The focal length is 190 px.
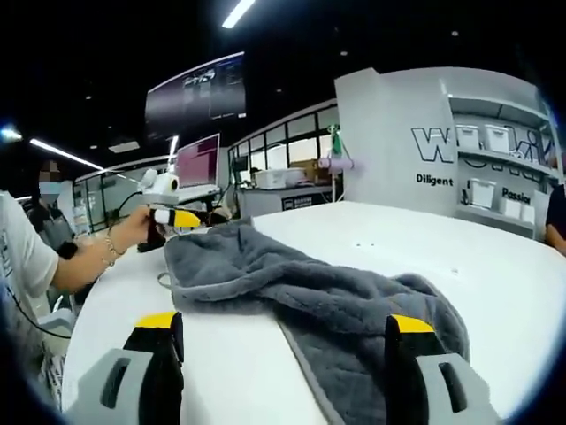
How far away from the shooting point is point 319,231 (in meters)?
0.53

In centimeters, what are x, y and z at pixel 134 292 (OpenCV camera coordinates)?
(-26.8, 11.5, 24.1)

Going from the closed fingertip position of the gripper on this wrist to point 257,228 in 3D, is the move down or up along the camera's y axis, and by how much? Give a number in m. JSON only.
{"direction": "up", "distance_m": 0.054}

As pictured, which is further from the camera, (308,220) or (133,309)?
(308,220)

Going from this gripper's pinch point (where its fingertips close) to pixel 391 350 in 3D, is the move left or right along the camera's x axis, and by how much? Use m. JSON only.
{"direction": "right", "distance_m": 0.046}

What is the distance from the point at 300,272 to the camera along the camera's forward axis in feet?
0.66

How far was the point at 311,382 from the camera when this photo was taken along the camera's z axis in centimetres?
11.6

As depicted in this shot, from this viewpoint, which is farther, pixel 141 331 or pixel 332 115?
pixel 332 115

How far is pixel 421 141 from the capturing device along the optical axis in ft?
5.73

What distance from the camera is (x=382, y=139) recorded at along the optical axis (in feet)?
7.03

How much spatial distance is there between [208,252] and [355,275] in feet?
1.06

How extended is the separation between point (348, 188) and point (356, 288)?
2.81m

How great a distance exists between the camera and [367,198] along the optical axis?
256.1cm

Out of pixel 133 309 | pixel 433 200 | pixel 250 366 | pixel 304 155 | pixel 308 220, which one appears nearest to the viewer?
pixel 250 366

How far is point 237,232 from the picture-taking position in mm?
517

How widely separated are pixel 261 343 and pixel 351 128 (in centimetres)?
297.2

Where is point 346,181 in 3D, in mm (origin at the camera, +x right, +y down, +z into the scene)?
(959, -738, 2733)

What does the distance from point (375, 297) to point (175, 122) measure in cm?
98.6

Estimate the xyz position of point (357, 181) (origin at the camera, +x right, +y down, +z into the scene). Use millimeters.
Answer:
(1100, -700, 2600)

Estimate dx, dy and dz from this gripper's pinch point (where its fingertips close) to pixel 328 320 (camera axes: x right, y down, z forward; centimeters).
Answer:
(3.0, 3.0, 2.8)

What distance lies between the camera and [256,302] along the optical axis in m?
0.23

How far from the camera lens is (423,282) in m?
0.20

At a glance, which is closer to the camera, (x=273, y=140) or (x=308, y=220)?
(x=308, y=220)

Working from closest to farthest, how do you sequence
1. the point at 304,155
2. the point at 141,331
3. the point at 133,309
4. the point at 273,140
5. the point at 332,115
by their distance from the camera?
the point at 141,331
the point at 133,309
the point at 332,115
the point at 304,155
the point at 273,140

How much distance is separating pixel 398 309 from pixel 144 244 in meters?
0.60

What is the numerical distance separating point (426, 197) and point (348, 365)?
8.474 ft

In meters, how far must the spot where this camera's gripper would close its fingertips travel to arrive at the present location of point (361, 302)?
0.06
